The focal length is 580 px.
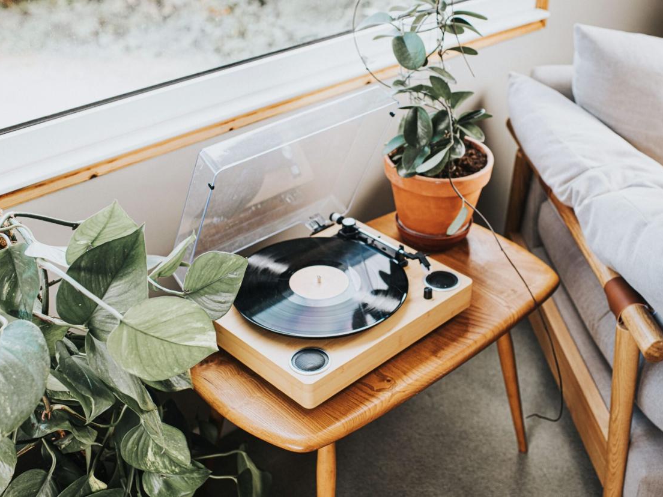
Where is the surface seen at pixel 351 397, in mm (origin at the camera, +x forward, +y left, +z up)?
(892, -30, -227)

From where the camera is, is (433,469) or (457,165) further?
(433,469)

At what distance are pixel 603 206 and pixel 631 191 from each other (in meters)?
0.06

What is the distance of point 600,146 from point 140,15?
960 millimetres

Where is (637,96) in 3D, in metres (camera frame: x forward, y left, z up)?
(1.26, -0.66, 0.33)

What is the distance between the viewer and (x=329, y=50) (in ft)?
4.45

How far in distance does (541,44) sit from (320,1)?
69cm

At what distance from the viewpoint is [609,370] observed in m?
1.27

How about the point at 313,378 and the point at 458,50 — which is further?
the point at 458,50

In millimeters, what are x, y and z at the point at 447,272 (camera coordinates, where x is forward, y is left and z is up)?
(1039, -207, -42)

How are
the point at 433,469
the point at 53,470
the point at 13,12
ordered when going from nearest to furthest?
the point at 53,470
the point at 13,12
the point at 433,469

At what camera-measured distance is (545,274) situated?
1.12m

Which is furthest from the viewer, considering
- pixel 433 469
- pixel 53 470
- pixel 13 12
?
pixel 433 469

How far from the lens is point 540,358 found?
5.62ft

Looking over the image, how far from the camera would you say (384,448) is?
4.88 feet

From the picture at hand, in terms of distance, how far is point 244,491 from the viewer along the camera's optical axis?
108 cm

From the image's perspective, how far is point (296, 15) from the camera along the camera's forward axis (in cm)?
137

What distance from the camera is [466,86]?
1568mm

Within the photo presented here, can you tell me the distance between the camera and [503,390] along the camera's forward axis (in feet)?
5.32

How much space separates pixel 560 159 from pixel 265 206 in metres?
0.60

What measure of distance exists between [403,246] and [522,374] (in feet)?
2.60

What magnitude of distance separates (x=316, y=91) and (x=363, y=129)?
0.17 metres

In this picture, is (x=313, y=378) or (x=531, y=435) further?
(x=531, y=435)
